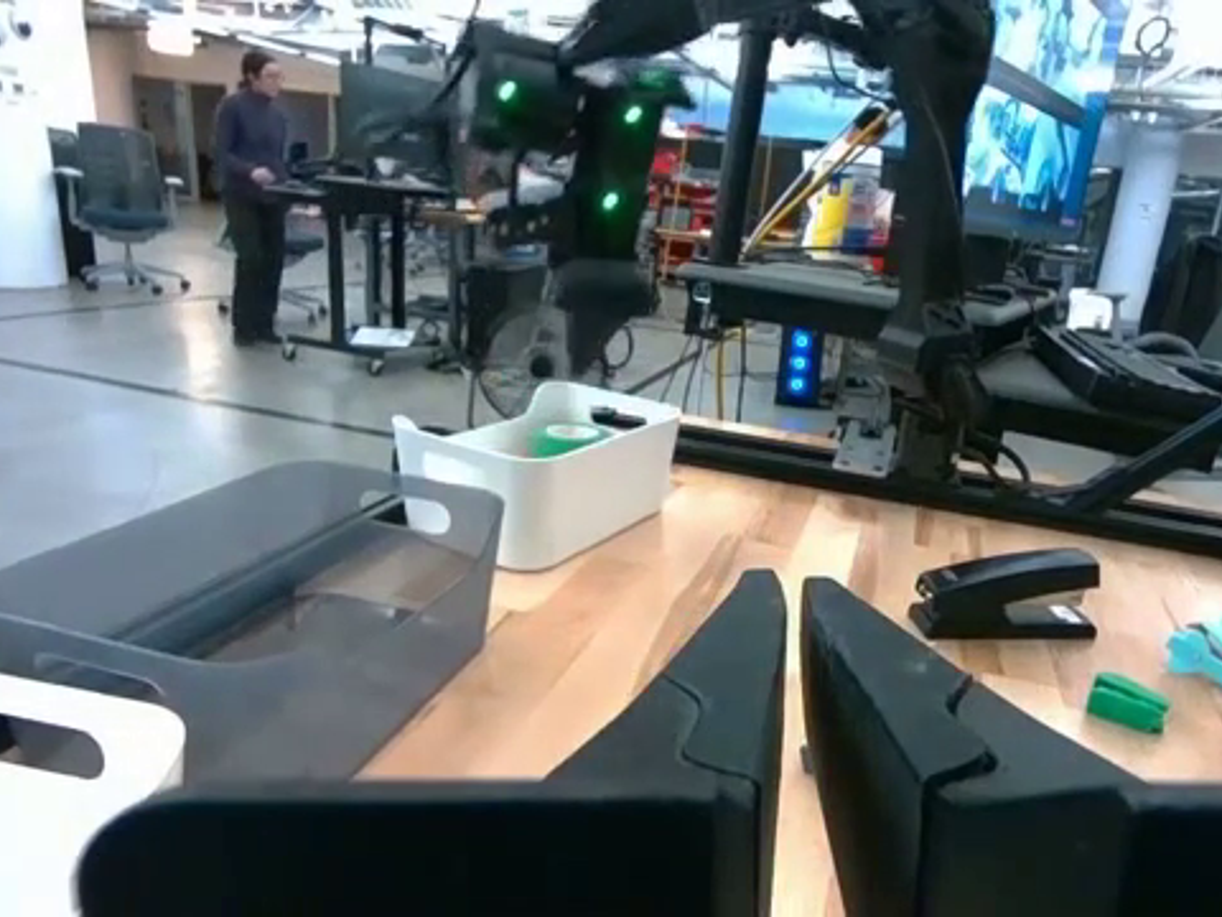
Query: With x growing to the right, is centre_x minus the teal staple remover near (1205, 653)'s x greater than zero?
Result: no
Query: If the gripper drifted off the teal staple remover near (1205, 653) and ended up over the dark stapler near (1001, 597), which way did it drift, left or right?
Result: left
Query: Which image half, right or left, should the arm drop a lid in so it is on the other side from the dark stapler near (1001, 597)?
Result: left
